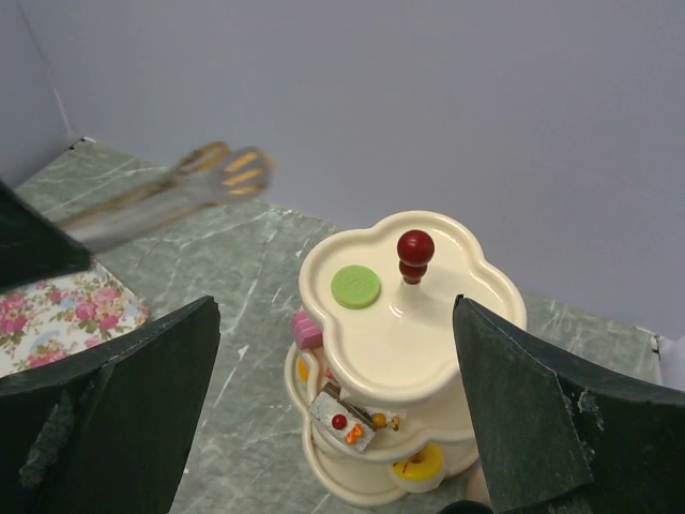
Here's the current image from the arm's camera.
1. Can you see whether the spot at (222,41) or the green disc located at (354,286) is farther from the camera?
the spot at (222,41)
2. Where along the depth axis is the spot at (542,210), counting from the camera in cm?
about 61.6 centimetres
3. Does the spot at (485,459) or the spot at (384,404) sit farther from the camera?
the spot at (384,404)
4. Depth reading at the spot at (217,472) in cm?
about 49.3 centimetres
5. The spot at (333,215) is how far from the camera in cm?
about 76.5 centimetres
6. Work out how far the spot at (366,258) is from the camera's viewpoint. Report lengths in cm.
about 40.9 centimetres
